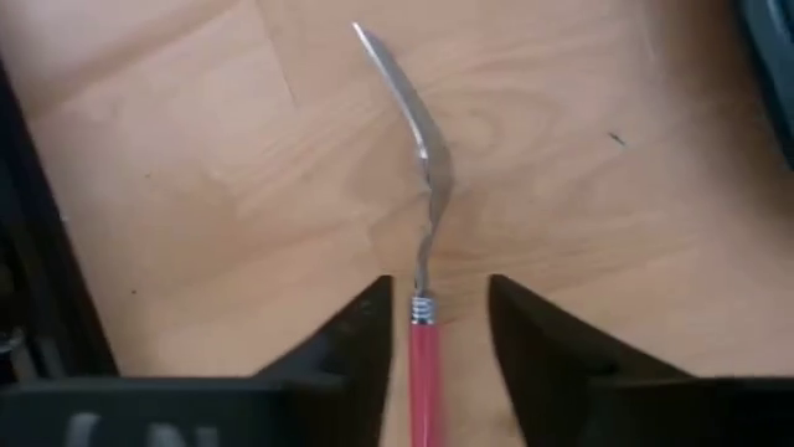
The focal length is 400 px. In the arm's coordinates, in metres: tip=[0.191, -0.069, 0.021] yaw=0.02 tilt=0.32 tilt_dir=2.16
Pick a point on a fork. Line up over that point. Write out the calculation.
Fork: pixel (424, 312)
Where the gripper would land: (447, 269)
Offset right in the picture ≈ -0.007 m
Offset up in the picture ≈ -0.015 m
Picture right, in the arm's axes = (cos(yaw), sin(yaw)) = (cos(0.02), sin(0.02)) = (1.000, 0.020)
Picture up, in the arm's axes = (-sin(yaw), cos(yaw)) = (-0.020, 1.000)
Move = offset right · picture right + offset up · picture up = -0.007 · (1.000, 0.020) + (-0.015) · (-0.020, 1.000) = (-0.007, -0.015) m
Target = tip + move = (0.191, -0.069) + (-0.007, -0.015) = (0.184, -0.084) m
Length of the move = √((-0.007)² + (-0.015)²) = 0.017 m
Lined up before moving (within 0.02 m)? 0.017 < 0.02, so yes
